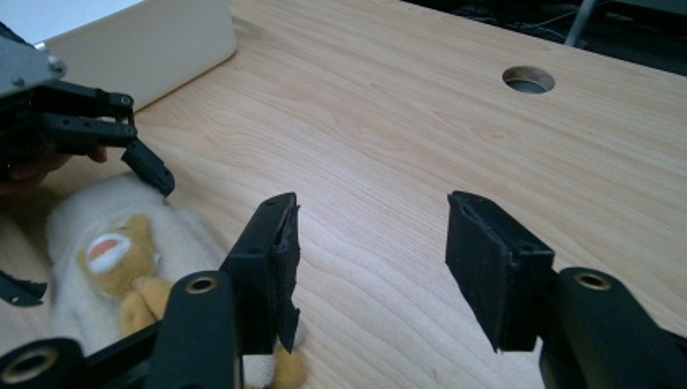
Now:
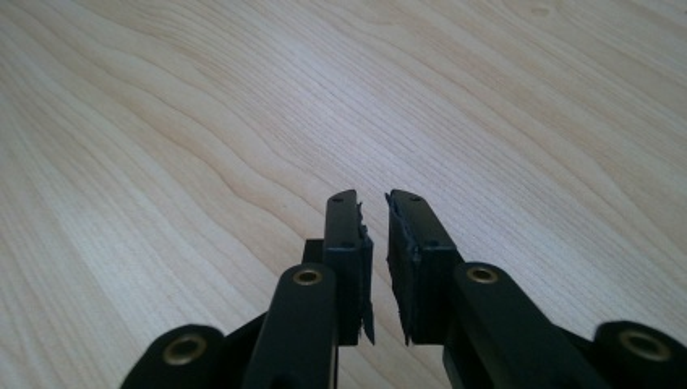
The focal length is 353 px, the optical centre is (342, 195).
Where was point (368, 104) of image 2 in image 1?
[397, 201]
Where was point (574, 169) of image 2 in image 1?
[543, 232]
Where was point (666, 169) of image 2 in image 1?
[603, 228]
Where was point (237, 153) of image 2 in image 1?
[312, 239]
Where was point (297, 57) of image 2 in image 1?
[344, 175]
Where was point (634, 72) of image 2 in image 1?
[567, 169]
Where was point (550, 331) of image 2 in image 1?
on the gripper
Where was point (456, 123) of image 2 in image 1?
hidden
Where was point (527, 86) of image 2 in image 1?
[500, 183]
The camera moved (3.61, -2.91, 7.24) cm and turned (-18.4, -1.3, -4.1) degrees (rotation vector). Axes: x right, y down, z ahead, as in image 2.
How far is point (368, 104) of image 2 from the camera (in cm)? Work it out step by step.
In image 1: (397, 201)
Lens distortion: small
Corrected for the turn = (397, 201) rotated by (18.4, 1.3, 4.1) degrees = (412, 89)
Disparity in x = 412 - 368 = 44 px
Pixels from centre = 412 - 342 = 70 px
Depth = (focal length * move right - pixels from centre * move ahead) / disparity = (353 * 3.61 - 70 * 7.24) / 44 = (1274.33 - 506.8) / 44 = 767.53 / 44 = 17.4 cm
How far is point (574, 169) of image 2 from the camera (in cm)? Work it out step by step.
In image 1: (543, 232)
Lens distortion: small
Corrected for the turn = (543, 232) rotated by (18.4, 1.3, 4.1) degrees = (557, 132)
Disparity in y = 132 - 169 = -37 px
Pixels from centre = 132 - 195 = -63 px
Depth = (focal length * move down - pixels from centre * move ahead) / disparity = (353 * (-2.91) - (-63) * 7.24) / (-37) = (-1027.23 - (-456.12)) / (-37) = -571.11 / (-37) = 15.4 cm
